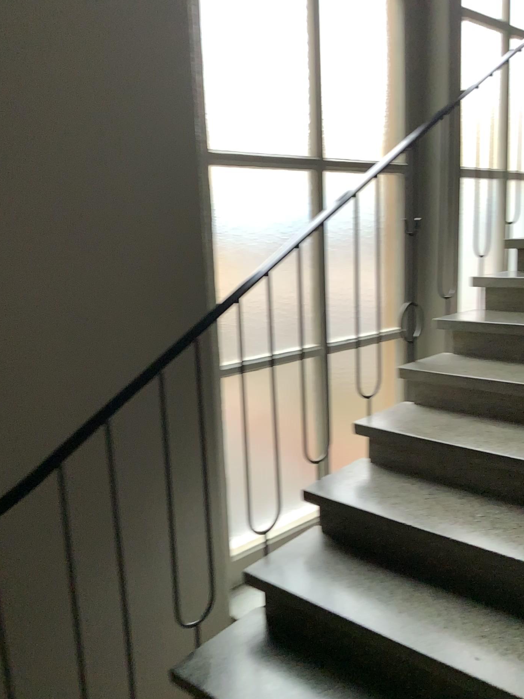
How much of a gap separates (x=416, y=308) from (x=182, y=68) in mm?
1903

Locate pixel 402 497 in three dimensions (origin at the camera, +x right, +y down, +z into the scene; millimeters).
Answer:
(466, 491, 1997)

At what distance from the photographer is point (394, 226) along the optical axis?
329 cm

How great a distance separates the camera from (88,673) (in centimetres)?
195

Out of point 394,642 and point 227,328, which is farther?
point 227,328

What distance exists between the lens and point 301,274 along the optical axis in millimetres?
2661

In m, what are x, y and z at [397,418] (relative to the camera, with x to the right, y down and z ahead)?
(0.53, 0.27, 2.35)

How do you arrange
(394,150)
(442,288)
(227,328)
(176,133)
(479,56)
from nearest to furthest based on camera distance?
1. (176,133)
2. (227,328)
3. (394,150)
4. (442,288)
5. (479,56)

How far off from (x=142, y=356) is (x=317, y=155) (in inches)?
51.1

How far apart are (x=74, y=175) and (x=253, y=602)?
148cm

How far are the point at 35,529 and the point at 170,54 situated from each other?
1511mm

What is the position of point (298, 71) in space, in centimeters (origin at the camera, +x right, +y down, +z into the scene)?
(16, -120, 260)

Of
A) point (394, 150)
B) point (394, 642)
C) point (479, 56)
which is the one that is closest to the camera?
point (394, 642)

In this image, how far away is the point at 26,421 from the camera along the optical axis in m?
1.73

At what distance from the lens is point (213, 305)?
6.58 feet

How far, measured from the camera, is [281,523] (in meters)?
2.74

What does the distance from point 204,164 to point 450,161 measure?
1.33 metres

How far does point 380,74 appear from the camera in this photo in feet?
9.65

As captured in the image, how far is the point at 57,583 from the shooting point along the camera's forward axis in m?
1.84

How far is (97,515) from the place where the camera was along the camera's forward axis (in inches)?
75.1

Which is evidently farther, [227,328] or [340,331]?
[340,331]

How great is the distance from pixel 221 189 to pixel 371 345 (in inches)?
52.8

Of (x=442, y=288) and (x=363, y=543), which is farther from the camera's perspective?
(x=442, y=288)
